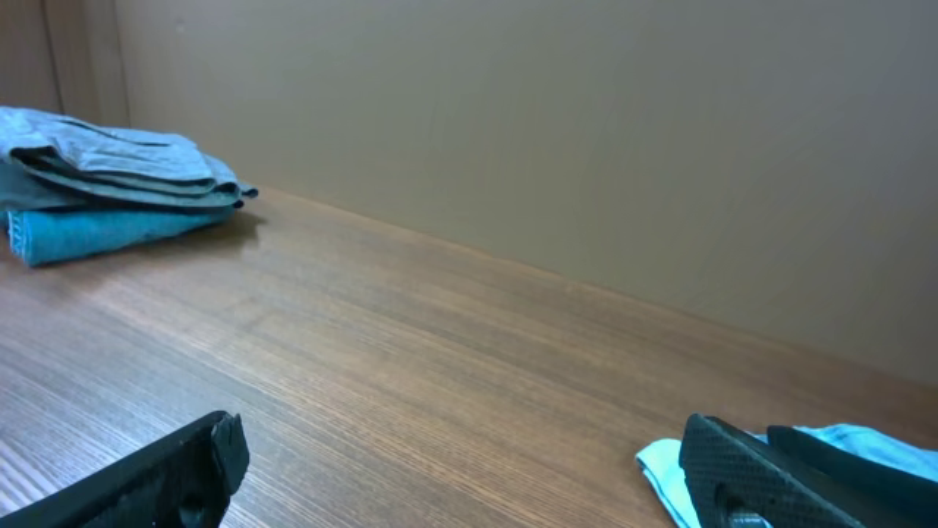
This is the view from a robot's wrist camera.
the pale blue cloth at (861, 440) distance from viewpoint - 15.0 inches
fingers-to-pale blue cloth at (861, 440) vertical offset, gripper frame - 8.6 inches down
the pale blue cloth at (861, 440) L/R of the gripper - right
